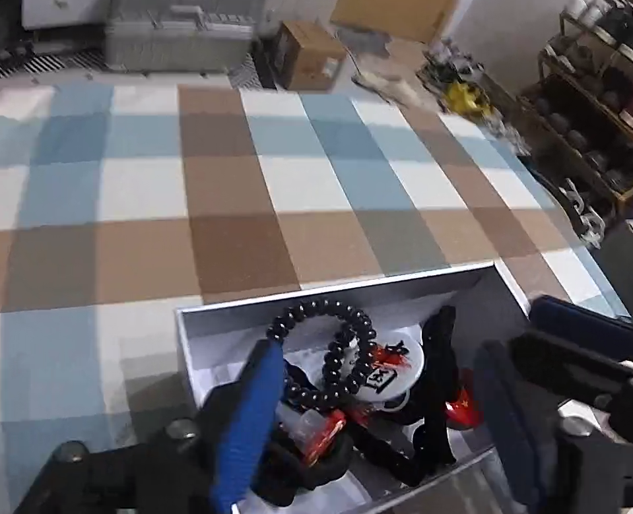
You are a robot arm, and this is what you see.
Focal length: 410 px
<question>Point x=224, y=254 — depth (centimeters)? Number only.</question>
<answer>26.2</answer>
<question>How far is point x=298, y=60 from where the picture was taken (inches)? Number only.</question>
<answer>46.3</answer>
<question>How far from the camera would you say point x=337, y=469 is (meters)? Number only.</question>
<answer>0.164</answer>
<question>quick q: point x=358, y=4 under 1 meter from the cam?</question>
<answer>no</answer>
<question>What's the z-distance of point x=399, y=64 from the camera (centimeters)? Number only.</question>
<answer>171.2</answer>
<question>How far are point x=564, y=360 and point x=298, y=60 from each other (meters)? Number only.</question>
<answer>1.254</answer>
